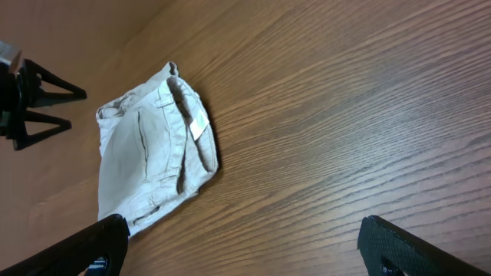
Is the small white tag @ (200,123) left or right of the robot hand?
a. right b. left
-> b.
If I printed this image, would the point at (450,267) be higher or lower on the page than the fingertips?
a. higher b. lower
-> b.
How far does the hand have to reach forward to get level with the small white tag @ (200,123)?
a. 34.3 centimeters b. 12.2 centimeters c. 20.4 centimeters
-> a.
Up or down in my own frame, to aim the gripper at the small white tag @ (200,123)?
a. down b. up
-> a.
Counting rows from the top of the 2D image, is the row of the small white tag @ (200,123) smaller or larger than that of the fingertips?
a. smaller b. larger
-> a.
